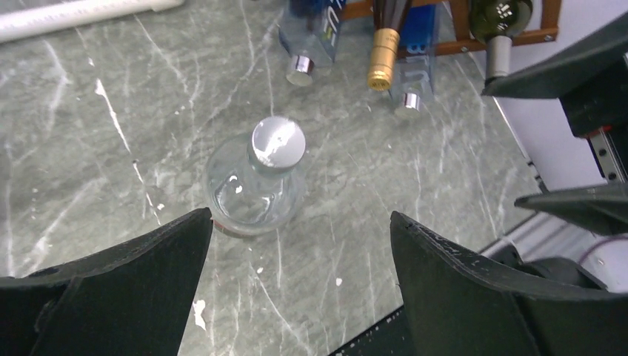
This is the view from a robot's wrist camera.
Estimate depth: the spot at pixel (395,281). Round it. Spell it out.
Forty-five centimetres.

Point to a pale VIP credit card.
Not in frame.

